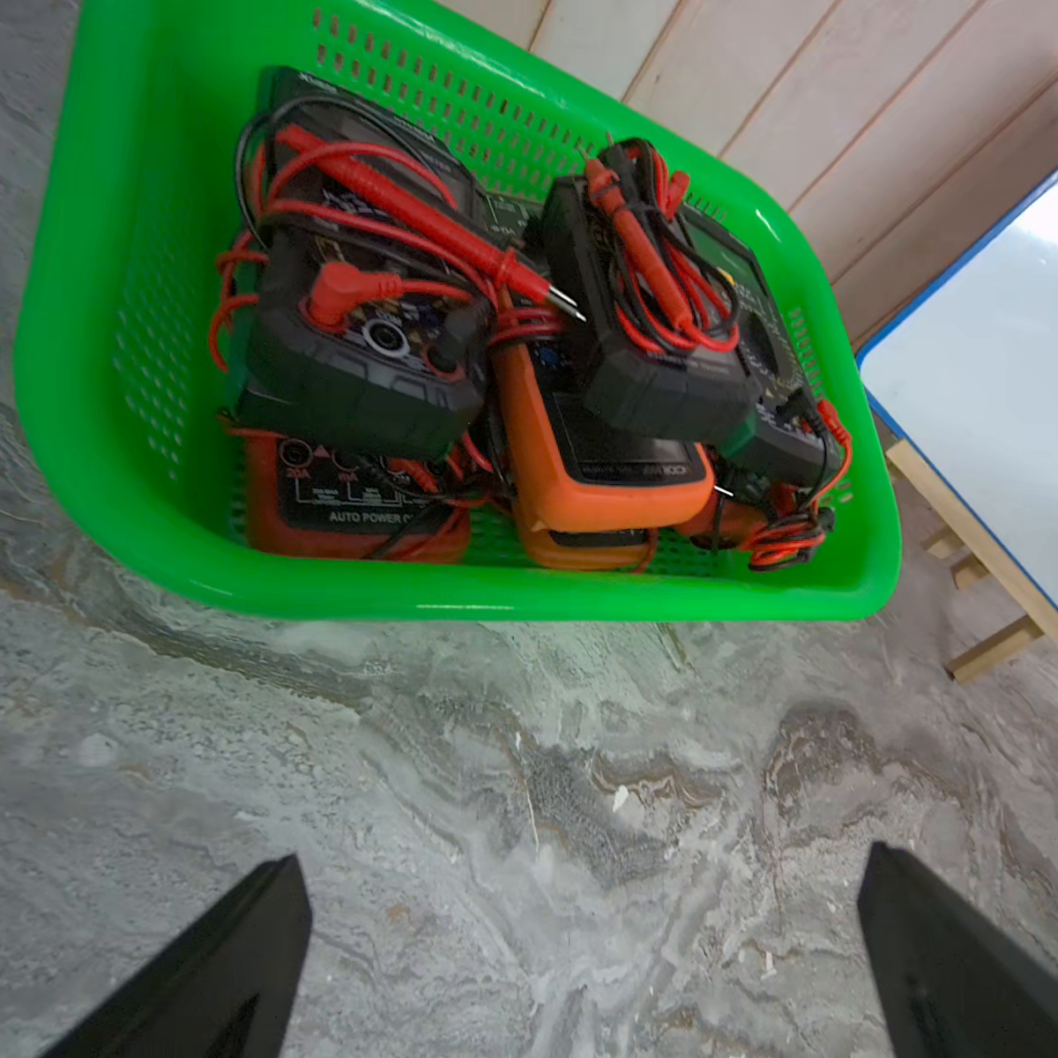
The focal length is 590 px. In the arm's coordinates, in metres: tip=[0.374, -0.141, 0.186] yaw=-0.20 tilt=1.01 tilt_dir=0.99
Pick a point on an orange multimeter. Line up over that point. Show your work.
Orange multimeter: pixel (601, 479)
Spot straight below the gripper: (354, 855)
Error right in the picture: about 0.047 m
Error up in the picture: about 0.119 m
Picture right, in the arm's axes = (cos(yaw), sin(yaw)) = (cos(-0.20), sin(-0.20)) = (0.980, -0.199)
Picture up, in the arm's axes = (-sin(yaw), cos(yaw)) = (0.199, 0.980)
Move = error right * picture right + error up * picture up = 0.047 * (0.980, -0.199) + 0.119 * (0.199, 0.980) = (0.070, 0.107) m
Goal = tip + move = (0.374, -0.141) + (0.070, 0.107) = (0.444, -0.034) m
Length of the move = sqrt(0.070^2 + 0.107^2) = 0.128 m
Already lined up (within 0.02 m)? 0.128 >= 0.02, so no
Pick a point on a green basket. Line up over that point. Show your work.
Green basket: pixel (119, 383)
Spot straight below the gripper: (354, 855)
Error right in the picture: about -0.099 m
Error up in the picture: about 0.115 m
Picture right, in the arm's axes = (cos(yaw), sin(yaw)) = (cos(-0.20), sin(-0.20)) = (0.980, -0.199)
Picture up, in the arm's axes = (-sin(yaw), cos(yaw)) = (0.199, 0.980)
Move = error right * picture right + error up * picture up = -0.099 * (0.980, -0.199) + 0.115 * (0.199, 0.980) = (-0.074, 0.132) m
Goal = tip + move = (0.374, -0.141) + (-0.074, 0.132) = (0.300, -0.009) m
Length of the move = sqrt((-0.074)^2 + 0.132^2) = 0.151 m
Already lined up (within 0.02 m)? 0.151 >= 0.02, so no
